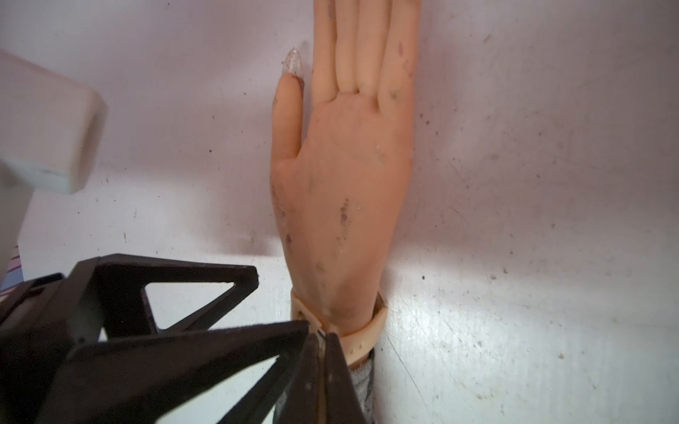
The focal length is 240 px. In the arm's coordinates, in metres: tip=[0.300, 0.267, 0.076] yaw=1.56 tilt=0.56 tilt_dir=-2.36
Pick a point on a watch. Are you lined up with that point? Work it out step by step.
Watch: pixel (367, 334)
Spot straight below the gripper: (350, 321)
Offset right in the picture ≈ 0.006 m
Offset up in the picture ≈ -0.011 m
Picture right, in the arm's axes = (cos(yaw), sin(yaw)) = (cos(1.56), sin(1.56)) = (0.011, 1.000)
Picture up, in the arm's axes = (-sin(yaw), cos(yaw)) = (-1.000, 0.011)
Move = offset right × picture right + offset up × picture up = 0.006 × (0.011, 1.000) + (-0.011) × (-1.000, 0.011) = (0.011, 0.006) m
Target = tip + move = (0.300, 0.267) + (0.011, 0.006) = (0.311, 0.273) m
Length of the move = √(0.011² + 0.006²) = 0.013 m
Lined up (within 0.02 m)? 0.013 < 0.02, so yes
